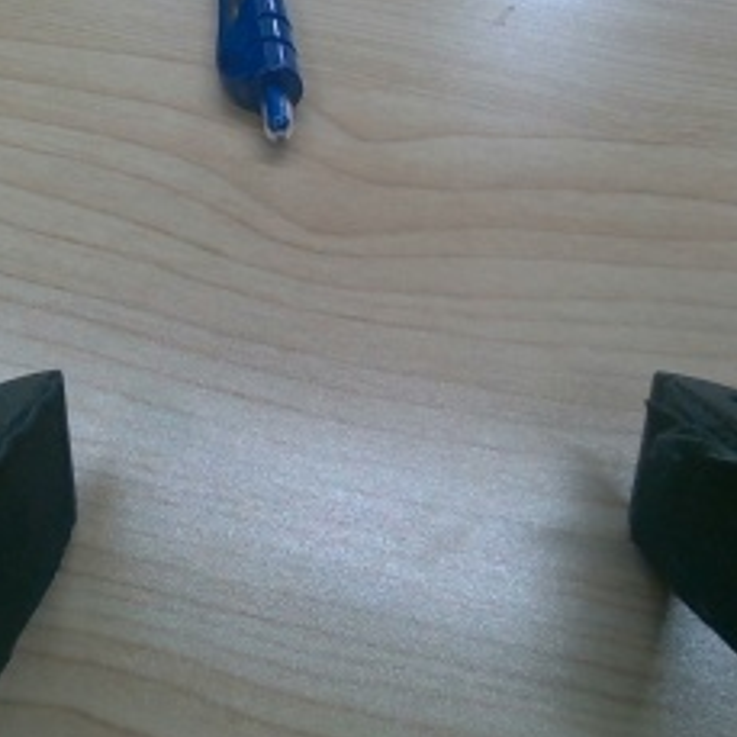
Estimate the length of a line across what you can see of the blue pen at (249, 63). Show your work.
Actual size ~ 1.5 cm
Endpoints: (221, 68), (294, 55)
Size in pixels = sqrt((294 - 221)**2 + (68 - 55)**2) = 74 px
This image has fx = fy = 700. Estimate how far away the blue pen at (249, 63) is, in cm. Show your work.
Depth = focal length * actual size / size in pixels = 700 * 1.5 / 74 = 14.2 cm
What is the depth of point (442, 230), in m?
0.127
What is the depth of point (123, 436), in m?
0.109
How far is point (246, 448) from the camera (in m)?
0.108
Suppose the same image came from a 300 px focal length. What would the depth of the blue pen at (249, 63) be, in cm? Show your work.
Depth = focal length * actual size / size in pixels = 300 * 1.5 / 74 = 6.1 cm
